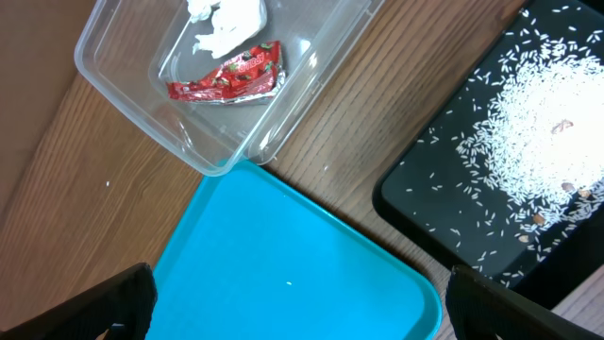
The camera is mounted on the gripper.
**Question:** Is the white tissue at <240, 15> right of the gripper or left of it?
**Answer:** Measured against the claw, the white tissue at <240, 15> lies left.

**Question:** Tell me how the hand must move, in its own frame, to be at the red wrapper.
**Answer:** Measured from the fingertips in the gripper frame, the red wrapper lies 2.3 inches left, 0.8 inches up and 10.4 inches forward.

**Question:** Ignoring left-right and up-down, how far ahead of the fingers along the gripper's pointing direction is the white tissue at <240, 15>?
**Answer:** Along the gripper's pointing direction, the white tissue at <240, 15> lies ahead of the fingertips by 10.7 inches.

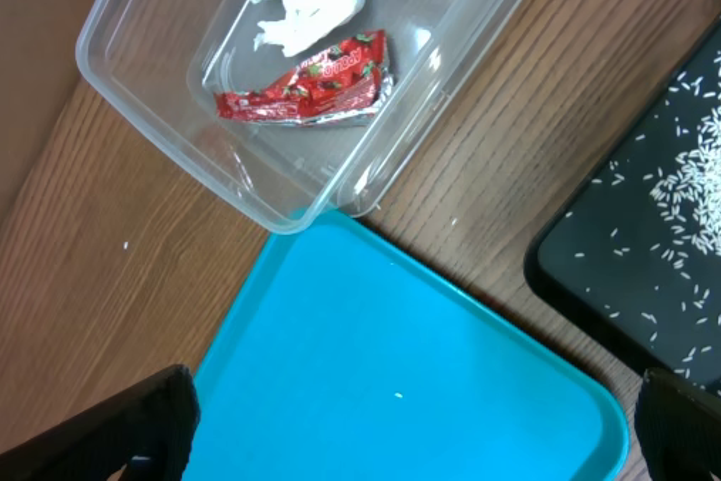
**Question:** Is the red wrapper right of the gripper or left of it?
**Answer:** Measured against the claw, the red wrapper lies left.

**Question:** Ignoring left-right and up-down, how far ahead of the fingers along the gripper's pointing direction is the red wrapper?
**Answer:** Along the gripper's pointing direction, the red wrapper lies ahead of the fingertips by 10.4 inches.

